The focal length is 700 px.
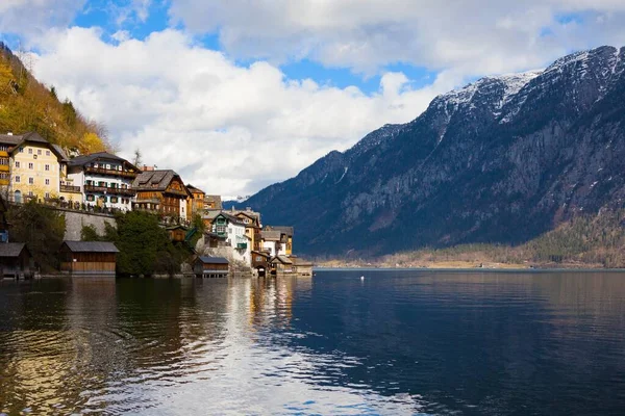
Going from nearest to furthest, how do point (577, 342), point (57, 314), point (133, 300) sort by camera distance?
point (577, 342) → point (57, 314) → point (133, 300)

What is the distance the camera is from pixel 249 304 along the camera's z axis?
74.7 m

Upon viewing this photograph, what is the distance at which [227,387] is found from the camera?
31.8 m

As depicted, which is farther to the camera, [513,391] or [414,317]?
[414,317]

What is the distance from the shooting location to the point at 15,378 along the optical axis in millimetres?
31906

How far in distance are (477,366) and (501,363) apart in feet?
6.34

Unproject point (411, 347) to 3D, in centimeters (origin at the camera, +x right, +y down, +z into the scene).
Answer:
(628, 885, 4425)

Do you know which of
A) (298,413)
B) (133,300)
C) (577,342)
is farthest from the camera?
(133,300)

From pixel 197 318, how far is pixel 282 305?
1922cm

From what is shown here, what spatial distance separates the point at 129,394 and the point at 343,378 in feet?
34.4

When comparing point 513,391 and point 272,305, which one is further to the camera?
point 272,305

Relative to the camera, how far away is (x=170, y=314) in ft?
197

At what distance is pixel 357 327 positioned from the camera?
2195 inches

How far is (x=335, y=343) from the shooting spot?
45969mm

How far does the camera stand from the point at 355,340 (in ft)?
156

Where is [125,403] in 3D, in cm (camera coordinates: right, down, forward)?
(-752, 785, 2816)

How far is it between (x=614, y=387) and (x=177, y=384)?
20.4 m

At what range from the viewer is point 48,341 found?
1661 inches

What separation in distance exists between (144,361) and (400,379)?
13.4m

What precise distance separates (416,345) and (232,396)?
18081 mm

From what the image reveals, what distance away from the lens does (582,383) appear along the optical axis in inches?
1331

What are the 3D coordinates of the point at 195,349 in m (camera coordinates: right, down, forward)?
(-6.87, 8.33, 41.06)

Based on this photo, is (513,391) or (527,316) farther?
(527,316)
